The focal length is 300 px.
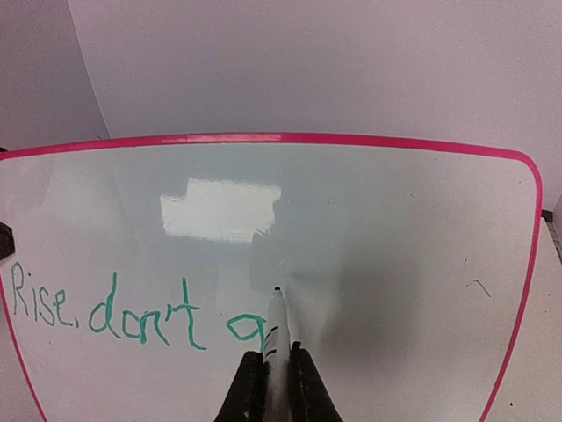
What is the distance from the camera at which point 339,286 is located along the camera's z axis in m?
0.158

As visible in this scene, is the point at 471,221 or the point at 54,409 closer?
the point at 471,221

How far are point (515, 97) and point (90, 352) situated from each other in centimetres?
62.6

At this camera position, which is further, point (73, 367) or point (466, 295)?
point (73, 367)

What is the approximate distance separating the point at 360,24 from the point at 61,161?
0.446m

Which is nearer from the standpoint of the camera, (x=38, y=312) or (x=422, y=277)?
(x=422, y=277)

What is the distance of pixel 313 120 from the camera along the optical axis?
0.549m

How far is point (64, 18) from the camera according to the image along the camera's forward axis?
0.562 metres

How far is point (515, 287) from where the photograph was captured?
0.148 metres

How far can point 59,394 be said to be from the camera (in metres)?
0.193

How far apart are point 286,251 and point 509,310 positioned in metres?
0.154

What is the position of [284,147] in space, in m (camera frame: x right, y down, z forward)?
(0.005, -0.033, 0.152)

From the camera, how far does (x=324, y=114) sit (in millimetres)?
532

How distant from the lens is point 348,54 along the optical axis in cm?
44.0

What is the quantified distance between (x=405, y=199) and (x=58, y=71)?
0.870 metres

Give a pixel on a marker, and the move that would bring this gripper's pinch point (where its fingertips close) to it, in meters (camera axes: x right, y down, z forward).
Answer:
[278, 330], offset (-0.001, -0.009, 0.009)

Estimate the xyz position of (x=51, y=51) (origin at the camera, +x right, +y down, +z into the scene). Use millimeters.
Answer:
(-580, -420, 565)

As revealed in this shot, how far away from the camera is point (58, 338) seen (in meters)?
0.183
